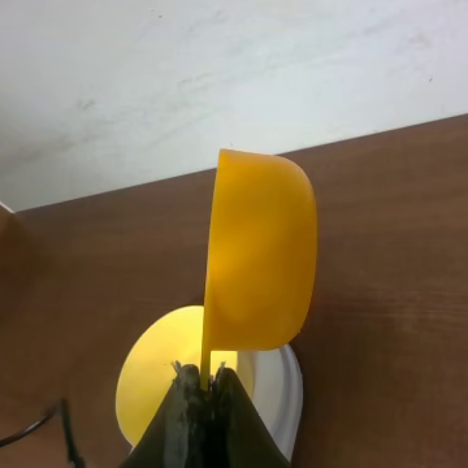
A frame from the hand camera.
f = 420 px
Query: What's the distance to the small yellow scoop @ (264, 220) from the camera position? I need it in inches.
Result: 4.0
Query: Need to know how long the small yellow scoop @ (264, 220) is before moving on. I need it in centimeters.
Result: 5.0
